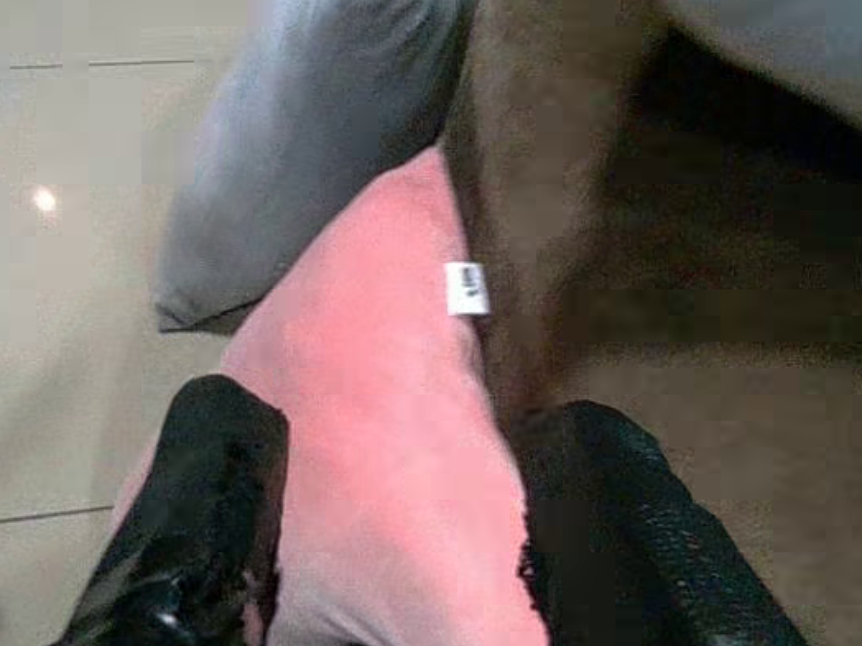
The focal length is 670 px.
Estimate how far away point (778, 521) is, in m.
0.187
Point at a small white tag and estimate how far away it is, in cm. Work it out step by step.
Position in the image: (466, 286)
Endpoints: (445, 290), (486, 288)
Span in the image = √((486 − 445)² + (290 − 288)²) = 41 px
Actual span ≈ 1.8 cm
Distance from the camera = focal length × actual span / span in the image = 670 × 1.8 / 41 = 29.4 cm
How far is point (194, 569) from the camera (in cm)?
6.0
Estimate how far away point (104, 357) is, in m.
0.656
